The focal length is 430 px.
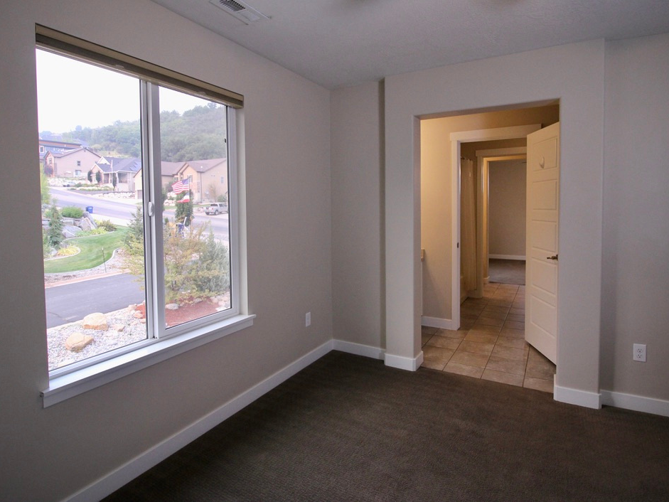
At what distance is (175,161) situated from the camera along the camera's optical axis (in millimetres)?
2586

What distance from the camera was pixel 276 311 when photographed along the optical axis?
3.45 meters

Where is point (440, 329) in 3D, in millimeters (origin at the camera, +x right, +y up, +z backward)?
(1238, -924, -5078)

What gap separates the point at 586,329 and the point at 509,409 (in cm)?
79

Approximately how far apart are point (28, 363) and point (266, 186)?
77.0 inches

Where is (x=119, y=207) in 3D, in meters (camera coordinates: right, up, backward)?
(-1.17, 0.23, -2.27)

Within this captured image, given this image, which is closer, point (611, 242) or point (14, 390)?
point (14, 390)

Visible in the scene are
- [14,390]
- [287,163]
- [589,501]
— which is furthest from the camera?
[287,163]

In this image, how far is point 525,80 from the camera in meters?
3.20

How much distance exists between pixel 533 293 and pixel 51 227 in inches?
160

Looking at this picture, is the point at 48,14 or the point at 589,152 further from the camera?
the point at 589,152

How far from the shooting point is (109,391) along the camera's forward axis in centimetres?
210

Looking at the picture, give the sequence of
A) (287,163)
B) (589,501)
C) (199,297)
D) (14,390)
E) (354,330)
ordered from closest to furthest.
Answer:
(14,390), (589,501), (199,297), (287,163), (354,330)

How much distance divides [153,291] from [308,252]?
1619 millimetres

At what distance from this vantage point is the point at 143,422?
231 cm

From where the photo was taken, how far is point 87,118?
207 cm

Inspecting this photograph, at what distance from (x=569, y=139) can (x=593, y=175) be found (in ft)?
1.01

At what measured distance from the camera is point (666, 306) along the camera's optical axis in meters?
3.01

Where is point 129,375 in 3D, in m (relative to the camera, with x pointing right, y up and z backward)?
(-1.09, -0.66, -2.20)

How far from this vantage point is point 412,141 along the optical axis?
3.64 meters

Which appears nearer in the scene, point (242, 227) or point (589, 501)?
point (589, 501)

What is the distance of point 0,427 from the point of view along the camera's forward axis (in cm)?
168

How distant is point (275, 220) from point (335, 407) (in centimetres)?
148
